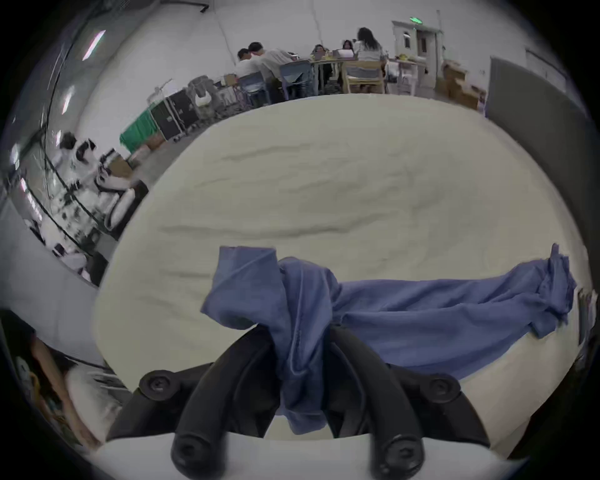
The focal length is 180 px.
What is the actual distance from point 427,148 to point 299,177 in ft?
1.233

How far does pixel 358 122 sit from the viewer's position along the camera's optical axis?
0.518 m

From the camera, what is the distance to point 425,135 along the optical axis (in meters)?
0.413

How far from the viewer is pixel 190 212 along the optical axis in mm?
412

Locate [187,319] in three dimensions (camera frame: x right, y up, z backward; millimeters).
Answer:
(-193, -135, -246)

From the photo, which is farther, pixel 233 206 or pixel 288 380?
pixel 233 206

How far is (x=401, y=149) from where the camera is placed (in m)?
0.380

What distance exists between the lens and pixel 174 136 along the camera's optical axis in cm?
348.2

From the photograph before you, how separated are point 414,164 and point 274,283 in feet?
1.399

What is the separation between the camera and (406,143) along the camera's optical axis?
0.393 m

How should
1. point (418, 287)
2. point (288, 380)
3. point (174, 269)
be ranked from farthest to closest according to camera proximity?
point (174, 269), point (418, 287), point (288, 380)

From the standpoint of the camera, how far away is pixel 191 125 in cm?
366.2

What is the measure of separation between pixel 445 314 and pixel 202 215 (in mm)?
475

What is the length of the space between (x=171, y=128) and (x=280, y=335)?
5.549 meters

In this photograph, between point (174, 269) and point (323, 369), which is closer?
point (323, 369)

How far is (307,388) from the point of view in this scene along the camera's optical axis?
0.255ft

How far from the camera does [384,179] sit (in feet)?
1.072

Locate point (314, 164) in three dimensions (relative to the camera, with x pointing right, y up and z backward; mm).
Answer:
(34, 184, -401)

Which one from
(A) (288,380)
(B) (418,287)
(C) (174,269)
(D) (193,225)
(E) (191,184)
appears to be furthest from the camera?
(E) (191,184)

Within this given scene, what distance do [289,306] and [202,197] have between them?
45.7cm

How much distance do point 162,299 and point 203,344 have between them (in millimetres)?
148

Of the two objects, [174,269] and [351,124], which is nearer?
[174,269]

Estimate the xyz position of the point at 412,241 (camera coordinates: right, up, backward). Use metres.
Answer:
(0.174, 0.000, -0.242)
